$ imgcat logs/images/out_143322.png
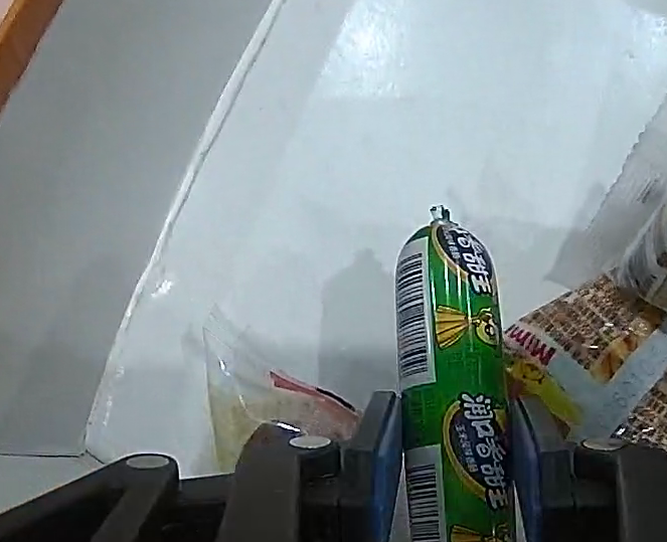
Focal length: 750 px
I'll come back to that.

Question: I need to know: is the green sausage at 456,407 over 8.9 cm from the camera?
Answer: yes

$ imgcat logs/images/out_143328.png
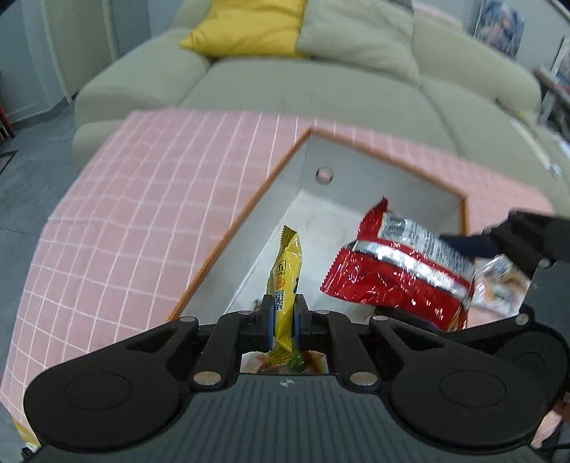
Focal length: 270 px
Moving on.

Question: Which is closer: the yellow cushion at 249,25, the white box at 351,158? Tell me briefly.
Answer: I'd say the white box.

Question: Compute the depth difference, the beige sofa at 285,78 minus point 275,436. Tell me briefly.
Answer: 56.2 cm behind.

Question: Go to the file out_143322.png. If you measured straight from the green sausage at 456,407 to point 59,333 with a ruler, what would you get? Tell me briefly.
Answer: Roughly 10.2 cm.

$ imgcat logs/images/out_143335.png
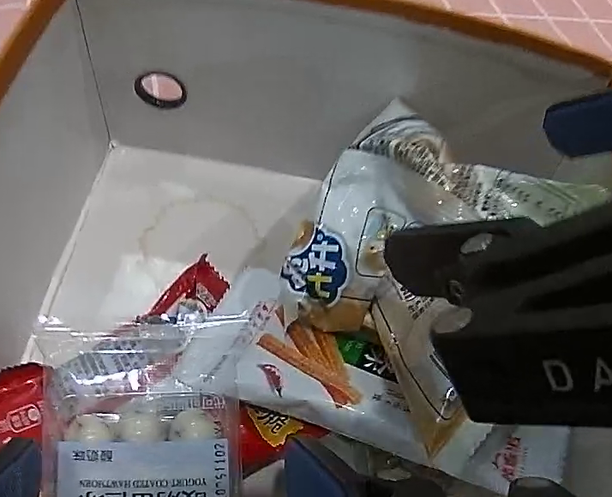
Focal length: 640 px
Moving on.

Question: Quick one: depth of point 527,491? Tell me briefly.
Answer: 9.3 cm, roughly.

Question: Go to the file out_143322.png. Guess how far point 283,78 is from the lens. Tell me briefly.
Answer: About 23.6 cm.

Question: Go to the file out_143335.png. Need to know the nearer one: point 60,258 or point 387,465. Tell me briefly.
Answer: Point 387,465 is closer to the camera.

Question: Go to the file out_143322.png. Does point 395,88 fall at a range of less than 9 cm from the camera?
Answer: no

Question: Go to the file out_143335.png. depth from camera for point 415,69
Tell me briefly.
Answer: The depth is 23.0 cm.

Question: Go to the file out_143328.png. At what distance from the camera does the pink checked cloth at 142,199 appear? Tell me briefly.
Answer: I'd say 35.3 cm.

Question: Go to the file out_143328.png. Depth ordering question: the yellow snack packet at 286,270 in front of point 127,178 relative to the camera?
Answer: yes

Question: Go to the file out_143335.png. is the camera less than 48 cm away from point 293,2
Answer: yes

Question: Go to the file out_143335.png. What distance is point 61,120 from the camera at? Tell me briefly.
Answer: 23.3 cm or so.

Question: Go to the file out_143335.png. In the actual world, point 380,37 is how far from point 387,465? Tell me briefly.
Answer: About 14.8 cm.

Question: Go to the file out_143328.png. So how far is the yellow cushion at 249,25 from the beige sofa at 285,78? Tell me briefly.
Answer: I'd say 27.6 cm.

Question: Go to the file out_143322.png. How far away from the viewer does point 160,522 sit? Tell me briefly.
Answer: Looks like 9.0 cm.

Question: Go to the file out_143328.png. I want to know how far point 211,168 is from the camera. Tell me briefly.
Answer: I'd estimate 39.6 cm.

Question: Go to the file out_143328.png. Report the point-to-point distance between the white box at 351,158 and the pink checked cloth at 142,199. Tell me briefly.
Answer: Looks like 30.0 cm.

